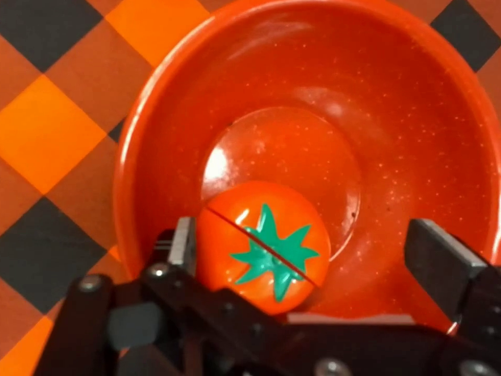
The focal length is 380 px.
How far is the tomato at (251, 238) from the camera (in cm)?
17.2
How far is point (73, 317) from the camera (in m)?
0.096
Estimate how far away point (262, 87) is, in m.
0.189
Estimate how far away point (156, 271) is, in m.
0.115
